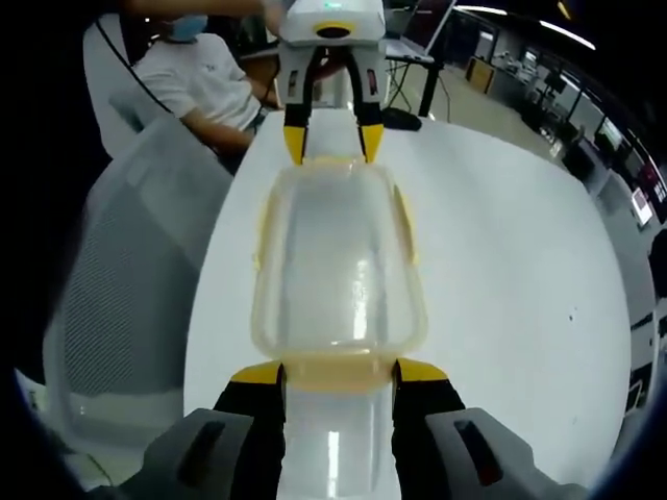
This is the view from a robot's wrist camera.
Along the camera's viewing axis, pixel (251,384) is 3.1 inches out.
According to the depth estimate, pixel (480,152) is 15.2 inches from the camera.
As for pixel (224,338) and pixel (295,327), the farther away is pixel (224,338).
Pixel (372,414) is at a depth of 7.2 inches.
